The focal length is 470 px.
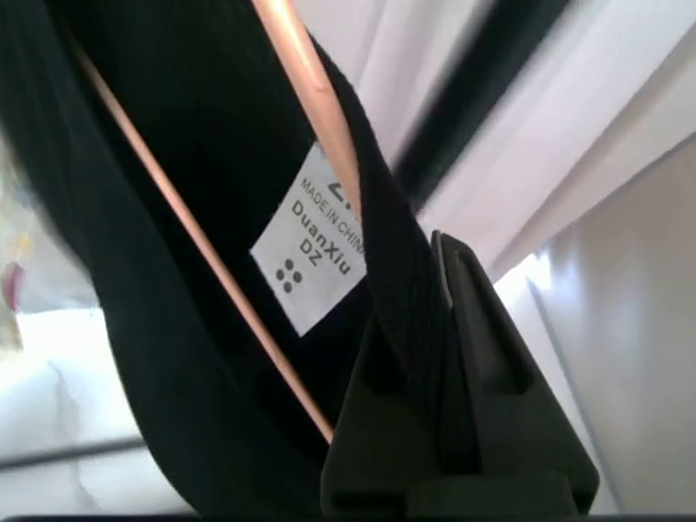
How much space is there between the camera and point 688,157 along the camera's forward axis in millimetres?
973

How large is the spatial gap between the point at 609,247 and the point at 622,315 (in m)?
0.18

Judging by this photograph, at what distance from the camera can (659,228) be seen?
1.04 meters

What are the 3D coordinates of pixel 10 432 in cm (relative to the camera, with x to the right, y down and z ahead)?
(-63.5, 32.6, 93.9)

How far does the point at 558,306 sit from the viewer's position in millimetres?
1331

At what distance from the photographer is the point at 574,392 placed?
1.28 m

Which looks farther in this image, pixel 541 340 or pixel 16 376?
pixel 541 340

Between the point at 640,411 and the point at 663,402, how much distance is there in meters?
0.07

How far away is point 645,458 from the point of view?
1.09 meters

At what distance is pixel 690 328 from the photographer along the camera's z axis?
0.98 meters

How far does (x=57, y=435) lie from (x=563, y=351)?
1242 mm

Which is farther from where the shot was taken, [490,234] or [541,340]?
[541,340]

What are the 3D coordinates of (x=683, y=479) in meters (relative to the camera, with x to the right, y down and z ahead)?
(0.768, 0.501, 1.008)

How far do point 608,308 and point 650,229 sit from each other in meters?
0.23

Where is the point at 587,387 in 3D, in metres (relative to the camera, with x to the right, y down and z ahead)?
(0.660, 0.350, 1.242)

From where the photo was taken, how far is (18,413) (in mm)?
955

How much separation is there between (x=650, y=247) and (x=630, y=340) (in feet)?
0.78

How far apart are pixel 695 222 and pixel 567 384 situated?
0.57 metres

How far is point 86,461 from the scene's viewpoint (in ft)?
3.09

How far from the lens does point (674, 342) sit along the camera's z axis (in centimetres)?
101.6

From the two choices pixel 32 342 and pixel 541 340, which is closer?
pixel 32 342
